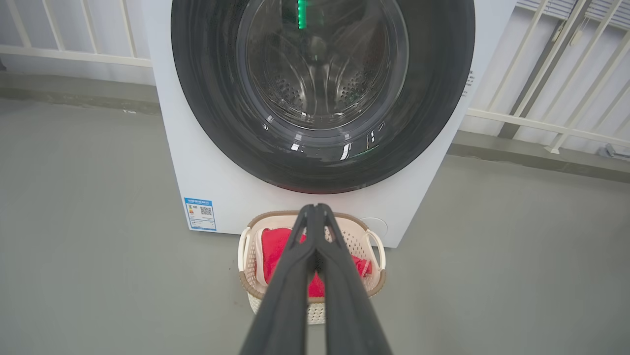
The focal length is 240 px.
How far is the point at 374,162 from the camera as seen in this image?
19.49 inches

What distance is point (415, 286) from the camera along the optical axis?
64.8 centimetres

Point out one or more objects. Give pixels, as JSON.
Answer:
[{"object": "basket", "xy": [244, 285]}]

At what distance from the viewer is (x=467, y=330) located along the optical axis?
1.890 feet

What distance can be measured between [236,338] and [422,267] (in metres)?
0.534

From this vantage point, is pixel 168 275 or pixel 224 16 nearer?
pixel 224 16

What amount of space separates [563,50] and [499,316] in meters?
1.357

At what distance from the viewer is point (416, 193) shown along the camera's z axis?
21.69 inches

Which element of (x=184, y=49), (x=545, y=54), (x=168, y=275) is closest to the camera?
(x=184, y=49)

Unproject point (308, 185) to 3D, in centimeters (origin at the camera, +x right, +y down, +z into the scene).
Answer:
(-1.5, -0.8, 51.8)

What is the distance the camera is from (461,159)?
54.98 inches

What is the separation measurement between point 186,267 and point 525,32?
1690 millimetres

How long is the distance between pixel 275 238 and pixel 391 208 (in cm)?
28.6

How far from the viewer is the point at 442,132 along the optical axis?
471mm

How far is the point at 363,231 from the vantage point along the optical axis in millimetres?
612

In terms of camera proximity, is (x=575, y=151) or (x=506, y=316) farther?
(x=575, y=151)

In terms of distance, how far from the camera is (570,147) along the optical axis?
1.412m

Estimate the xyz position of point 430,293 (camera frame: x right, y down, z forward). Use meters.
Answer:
(0.309, 0.281, 0.639)
